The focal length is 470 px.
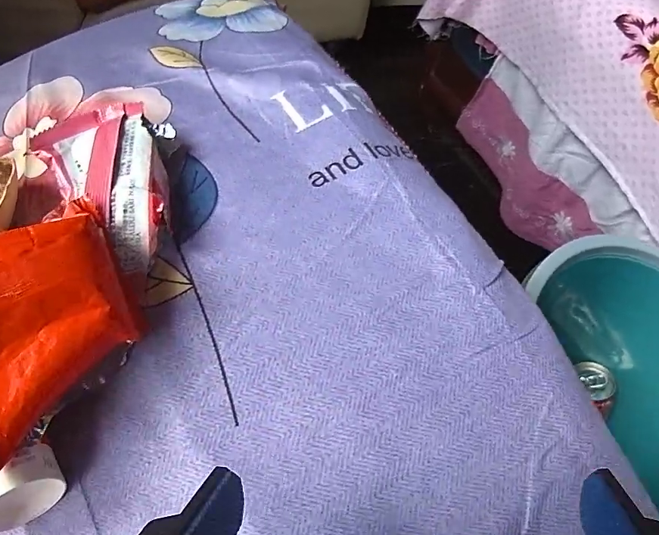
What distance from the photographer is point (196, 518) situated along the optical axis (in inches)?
3.36

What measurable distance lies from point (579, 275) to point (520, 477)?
0.211 m

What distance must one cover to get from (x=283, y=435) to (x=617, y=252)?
284mm

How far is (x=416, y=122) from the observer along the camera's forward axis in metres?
1.078

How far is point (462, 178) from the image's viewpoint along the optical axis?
0.958m

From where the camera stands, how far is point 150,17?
35.3 cm

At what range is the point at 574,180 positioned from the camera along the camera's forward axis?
542mm

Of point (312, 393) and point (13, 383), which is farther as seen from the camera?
point (312, 393)

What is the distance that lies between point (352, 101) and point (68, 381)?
218mm

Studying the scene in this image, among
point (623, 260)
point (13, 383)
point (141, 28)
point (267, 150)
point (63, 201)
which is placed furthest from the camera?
point (141, 28)

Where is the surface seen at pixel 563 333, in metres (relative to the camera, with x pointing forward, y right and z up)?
(0.393, 0.218, -0.057)

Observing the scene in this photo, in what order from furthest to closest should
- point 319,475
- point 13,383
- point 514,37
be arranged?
point 514,37 → point 319,475 → point 13,383

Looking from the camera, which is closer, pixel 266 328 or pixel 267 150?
pixel 266 328

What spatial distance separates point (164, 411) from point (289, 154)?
147mm

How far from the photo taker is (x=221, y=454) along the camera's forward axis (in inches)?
6.19

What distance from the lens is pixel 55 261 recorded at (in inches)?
5.51

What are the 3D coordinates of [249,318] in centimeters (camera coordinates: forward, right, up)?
(19.0, -3.3, -2.0)

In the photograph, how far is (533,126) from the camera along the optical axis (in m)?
0.566

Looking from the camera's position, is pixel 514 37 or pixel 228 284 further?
pixel 514 37

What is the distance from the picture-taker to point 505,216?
0.663 m

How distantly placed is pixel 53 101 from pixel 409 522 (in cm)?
34.2

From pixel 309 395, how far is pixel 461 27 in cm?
66.9

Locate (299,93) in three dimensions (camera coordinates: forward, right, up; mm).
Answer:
(272, -21, 107)
